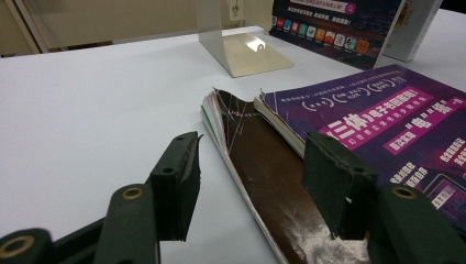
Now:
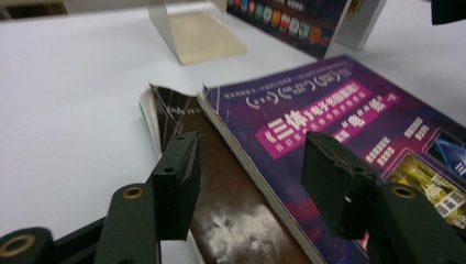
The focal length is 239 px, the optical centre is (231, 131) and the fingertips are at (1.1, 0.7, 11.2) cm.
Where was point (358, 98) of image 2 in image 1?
[419, 102]
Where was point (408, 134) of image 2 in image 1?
out of view
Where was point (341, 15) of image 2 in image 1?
[391, 25]
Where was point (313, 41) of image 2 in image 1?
[361, 52]
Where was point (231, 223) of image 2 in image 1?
[302, 217]
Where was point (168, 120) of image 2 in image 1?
[229, 121]
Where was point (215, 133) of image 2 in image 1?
[275, 133]
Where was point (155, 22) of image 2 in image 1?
[204, 44]
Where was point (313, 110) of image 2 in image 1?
[372, 113]
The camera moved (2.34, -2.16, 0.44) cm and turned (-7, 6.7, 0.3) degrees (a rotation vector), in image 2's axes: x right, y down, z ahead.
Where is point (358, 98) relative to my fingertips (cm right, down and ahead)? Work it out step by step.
Match in image 1: (419, 102)
Lens distortion: small
Without the rotation = (419, 102) rotated by (7, -6.7, -0.3) degrees = (381, 74)
Disparity in y = 74 - 98 = -24 px
Pixels from centre = 74 - 131 = -57 px
Depth = (focal length * move down - pixels from centre * move ahead) / disparity = (239 * (-2.16) - (-57) * 0.44) / (-24) = (-516.24 - (-25.08)) / (-24) = -491.16 / (-24) = 20.5 cm
Right of the camera = (x - centre x) * depth / focal length = (358 - 231) * 20.5 / 239 = 10.9 cm
Down from the camera = (y - centre y) * depth / focal length = (98 - 131) * 20.5 / 239 = -2.8 cm
Offset = (right, down, depth) - fingertips = (10.9, -2.8, 20.5) - (1.1, 0.7, 11.2) = (9.8, -3.5, 9.3) cm
Between the fingers? no
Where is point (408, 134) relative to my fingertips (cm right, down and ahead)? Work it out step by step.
Match in image 1: out of view, so can't triangulate
Depth: about 18.4 cm
Right of the camera: about 13.8 cm
Down from the camera: about 0.2 cm
Offset = (right, down, depth) - fingertips = (13.8, 0.2, 18.4) - (1.1, 0.7, 11.2) = (12.7, -0.5, 7.2) cm
Between the fingers? no
